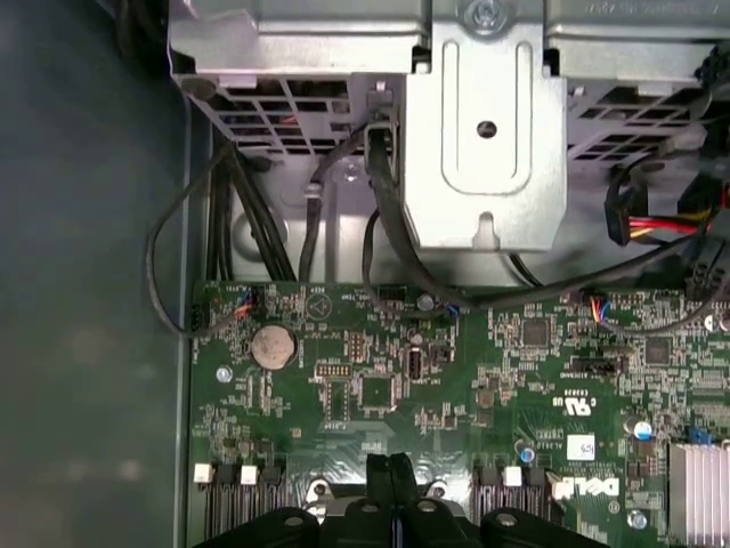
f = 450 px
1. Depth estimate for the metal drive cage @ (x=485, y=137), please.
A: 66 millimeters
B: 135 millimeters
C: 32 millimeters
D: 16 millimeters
B: 135 millimeters
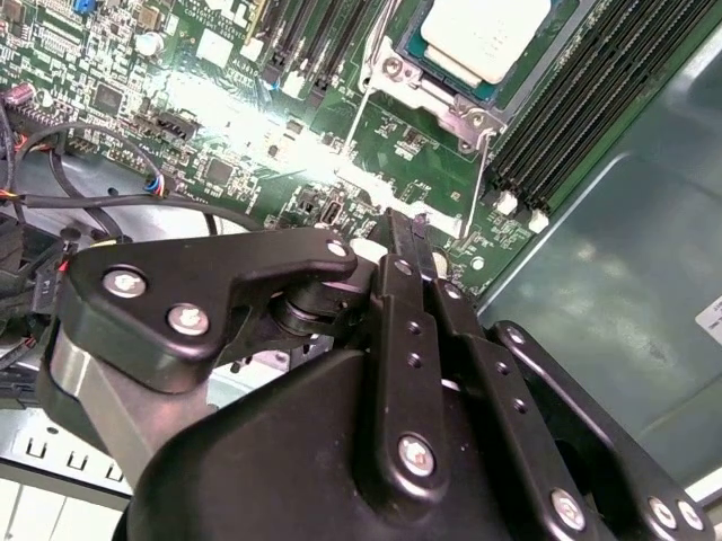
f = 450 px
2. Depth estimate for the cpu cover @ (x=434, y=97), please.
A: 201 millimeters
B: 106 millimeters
A: 201 millimeters
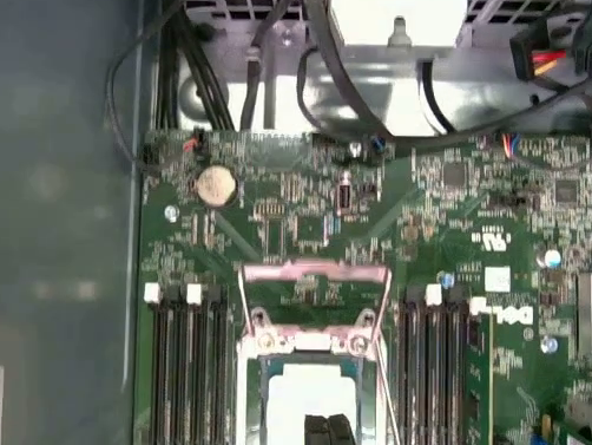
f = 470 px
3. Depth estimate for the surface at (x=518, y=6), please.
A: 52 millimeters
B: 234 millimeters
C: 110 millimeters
B: 234 millimeters
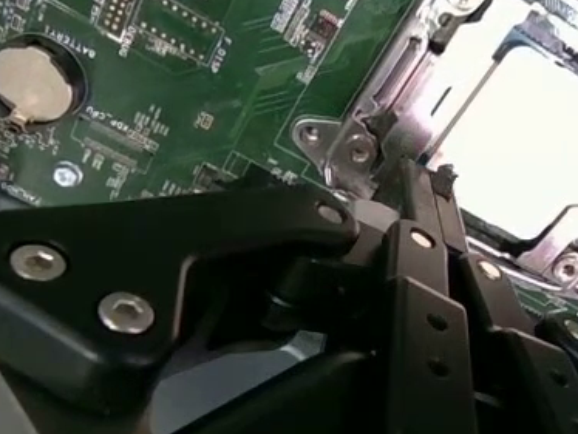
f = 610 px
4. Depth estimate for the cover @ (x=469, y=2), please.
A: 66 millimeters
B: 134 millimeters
B: 134 millimeters
